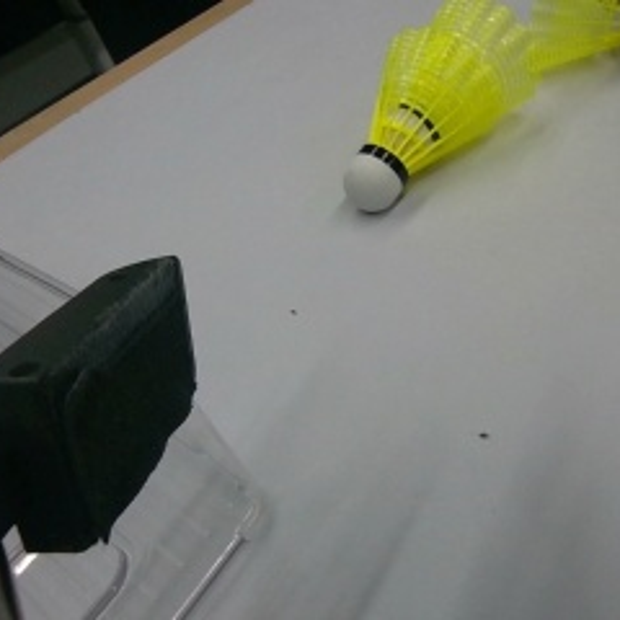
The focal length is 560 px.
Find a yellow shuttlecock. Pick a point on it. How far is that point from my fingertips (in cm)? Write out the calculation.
Where the fingertips would meet: at (412, 285), depth ≈ 10.8 cm
Yellow shuttlecock: at (458, 78), depth ≈ 26.0 cm
Ahead = object depth − fingertip depth = 26.0 − 10.8 = 15.2 cm
Right of the fingertips ≈ 2.8 cm
Down from the fingertips ≈ -10.3 cm
Straight-line distance = √(ahead² + right² + down²) = √(15.2² + 2.8² + (-10.3)²) = 18.6 cm
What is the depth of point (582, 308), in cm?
20.2
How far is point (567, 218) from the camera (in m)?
0.24
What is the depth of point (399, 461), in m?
0.17
